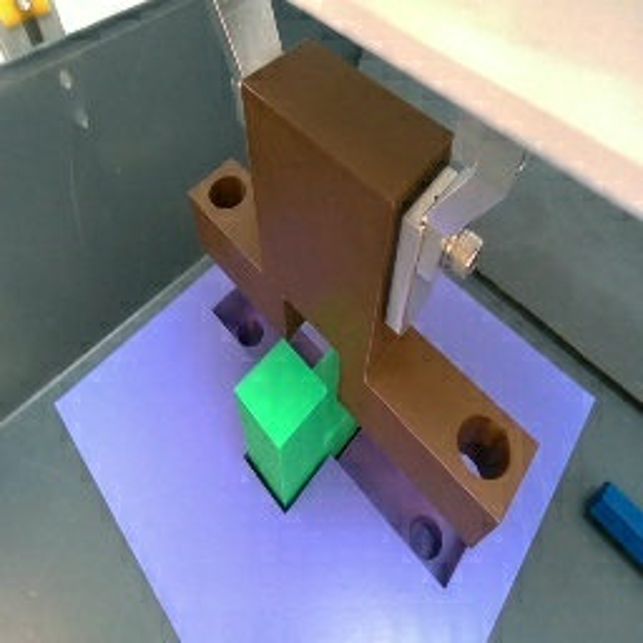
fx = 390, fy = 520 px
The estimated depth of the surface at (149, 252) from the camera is 31.9 centimeters.
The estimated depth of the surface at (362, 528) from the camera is 20.0 centimeters.
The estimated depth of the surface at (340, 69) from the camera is 12.5 centimeters.
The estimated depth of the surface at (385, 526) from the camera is 20.0 centimeters.
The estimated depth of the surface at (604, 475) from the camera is 27.2 centimeters.
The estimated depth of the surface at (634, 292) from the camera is 28.9 centimeters.
